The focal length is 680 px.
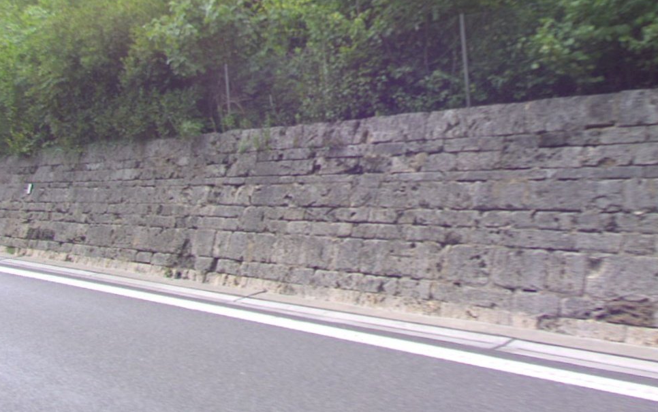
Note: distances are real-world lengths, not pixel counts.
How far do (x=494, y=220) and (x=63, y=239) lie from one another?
9.84 meters

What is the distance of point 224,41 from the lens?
39.4ft

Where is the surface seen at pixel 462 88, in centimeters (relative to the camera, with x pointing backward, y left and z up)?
(-854, -171, 146)

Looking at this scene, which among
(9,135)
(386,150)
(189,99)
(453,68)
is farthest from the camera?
(9,135)

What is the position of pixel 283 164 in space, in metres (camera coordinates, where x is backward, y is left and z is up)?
(-9.67, 0.63, 0.58)

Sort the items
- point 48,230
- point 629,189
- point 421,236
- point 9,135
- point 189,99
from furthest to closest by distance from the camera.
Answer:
1. point 9,135
2. point 48,230
3. point 189,99
4. point 421,236
5. point 629,189

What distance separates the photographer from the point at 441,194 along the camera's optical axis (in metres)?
7.53

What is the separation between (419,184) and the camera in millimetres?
7822

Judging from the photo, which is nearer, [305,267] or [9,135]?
[305,267]

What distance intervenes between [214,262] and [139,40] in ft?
15.7

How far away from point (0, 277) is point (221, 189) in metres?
4.46

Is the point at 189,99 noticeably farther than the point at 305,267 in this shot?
Yes

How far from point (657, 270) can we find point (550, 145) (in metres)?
1.66

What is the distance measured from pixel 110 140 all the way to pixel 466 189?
963 cm

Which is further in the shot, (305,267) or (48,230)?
(48,230)

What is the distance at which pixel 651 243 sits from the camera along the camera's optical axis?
579cm

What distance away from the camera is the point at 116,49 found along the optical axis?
1267cm

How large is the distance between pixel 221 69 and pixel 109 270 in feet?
12.9

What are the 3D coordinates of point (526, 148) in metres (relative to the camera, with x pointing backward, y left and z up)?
(-6.90, -2.06, 0.58)

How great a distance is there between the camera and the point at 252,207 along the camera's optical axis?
9905mm

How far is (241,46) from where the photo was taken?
13732mm

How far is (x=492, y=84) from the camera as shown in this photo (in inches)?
329

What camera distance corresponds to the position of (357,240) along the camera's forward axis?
326 inches
